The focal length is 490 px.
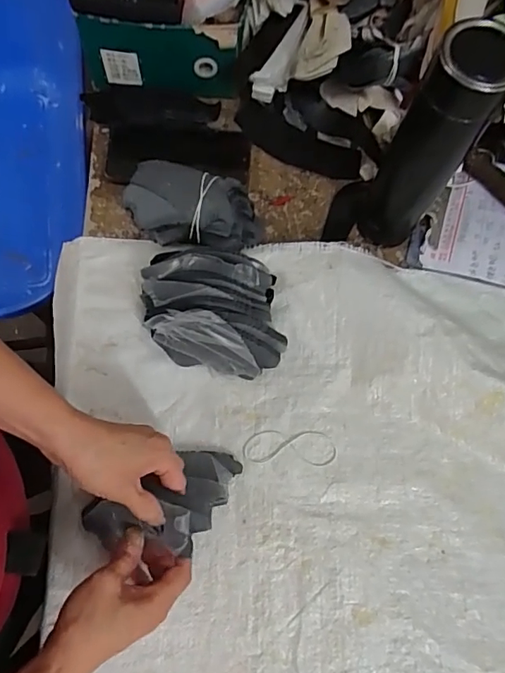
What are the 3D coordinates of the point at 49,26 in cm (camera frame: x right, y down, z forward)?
(-34.1, -51.3, 84.2)

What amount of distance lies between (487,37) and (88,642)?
0.519m

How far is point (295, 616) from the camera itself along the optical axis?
43.9 centimetres

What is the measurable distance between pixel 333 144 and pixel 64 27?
1.798 ft

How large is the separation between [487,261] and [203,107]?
0.374 meters

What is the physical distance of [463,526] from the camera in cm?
47.5

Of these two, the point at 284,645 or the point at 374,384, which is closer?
the point at 284,645

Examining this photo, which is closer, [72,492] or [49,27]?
[72,492]

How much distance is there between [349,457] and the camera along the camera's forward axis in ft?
1.604

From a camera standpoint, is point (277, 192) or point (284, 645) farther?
point (277, 192)

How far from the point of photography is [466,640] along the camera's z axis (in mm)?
440

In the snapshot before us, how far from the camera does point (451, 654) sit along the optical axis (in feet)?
1.430

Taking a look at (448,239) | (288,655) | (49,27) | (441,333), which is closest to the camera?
(288,655)

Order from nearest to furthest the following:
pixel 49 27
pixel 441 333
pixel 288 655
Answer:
pixel 288 655
pixel 441 333
pixel 49 27

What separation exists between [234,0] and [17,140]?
52.1cm

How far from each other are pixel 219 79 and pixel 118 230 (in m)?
0.221

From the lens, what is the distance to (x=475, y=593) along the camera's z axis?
0.455 meters

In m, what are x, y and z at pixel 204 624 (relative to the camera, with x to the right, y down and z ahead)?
(-0.044, 0.267, 0.430)

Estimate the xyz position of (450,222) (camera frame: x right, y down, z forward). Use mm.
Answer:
(225, -128, 576)

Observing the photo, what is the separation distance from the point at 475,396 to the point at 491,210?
22.8 centimetres

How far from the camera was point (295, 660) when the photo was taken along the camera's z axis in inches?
16.81

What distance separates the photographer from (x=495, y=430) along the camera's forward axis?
0.490 metres

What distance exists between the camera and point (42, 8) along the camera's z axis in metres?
0.825
